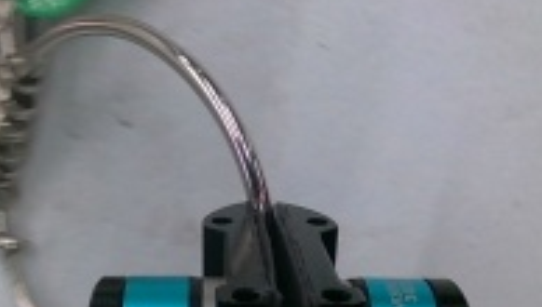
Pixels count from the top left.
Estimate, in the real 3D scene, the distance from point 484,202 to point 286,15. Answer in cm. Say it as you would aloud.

seven centimetres

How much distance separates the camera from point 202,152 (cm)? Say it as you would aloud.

fifteen centimetres

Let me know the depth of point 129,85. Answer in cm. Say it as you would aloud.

fifteen centimetres

